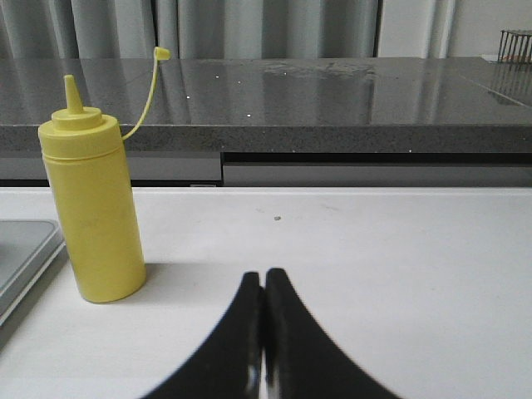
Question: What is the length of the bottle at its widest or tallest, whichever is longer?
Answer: 19.9 cm

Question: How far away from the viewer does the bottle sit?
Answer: 31.3 cm

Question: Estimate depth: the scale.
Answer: 40.7 cm

